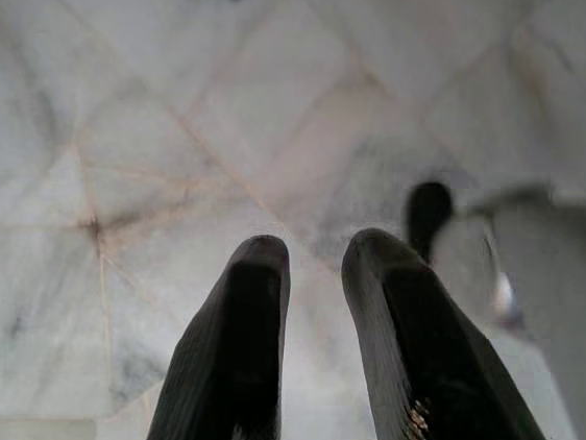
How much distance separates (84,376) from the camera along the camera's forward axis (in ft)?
2.21

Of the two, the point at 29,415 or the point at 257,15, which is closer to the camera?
the point at 257,15

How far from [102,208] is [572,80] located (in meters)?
0.72

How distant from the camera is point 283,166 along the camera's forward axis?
633 millimetres

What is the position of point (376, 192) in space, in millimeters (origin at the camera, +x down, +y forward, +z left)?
(-41, 625, -124)

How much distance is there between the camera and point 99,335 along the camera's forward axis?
0.67 m

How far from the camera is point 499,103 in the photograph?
599 mm

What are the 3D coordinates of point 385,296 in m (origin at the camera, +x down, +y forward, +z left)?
(0.013, 0.069, -0.015)

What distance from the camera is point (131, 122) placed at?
0.65m

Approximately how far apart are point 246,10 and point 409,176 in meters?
0.34

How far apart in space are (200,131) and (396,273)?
60.6cm

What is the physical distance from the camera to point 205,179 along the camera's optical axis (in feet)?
2.11

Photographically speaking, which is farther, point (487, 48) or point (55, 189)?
point (55, 189)

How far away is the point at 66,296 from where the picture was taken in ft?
2.20

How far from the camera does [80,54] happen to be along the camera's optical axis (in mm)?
644

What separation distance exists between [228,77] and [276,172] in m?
0.16

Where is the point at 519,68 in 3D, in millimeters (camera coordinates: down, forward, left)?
(-215, 596, -321)

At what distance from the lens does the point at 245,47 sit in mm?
621

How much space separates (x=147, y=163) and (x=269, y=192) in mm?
196

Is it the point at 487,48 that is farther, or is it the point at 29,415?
the point at 29,415

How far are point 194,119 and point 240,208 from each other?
0.499ft
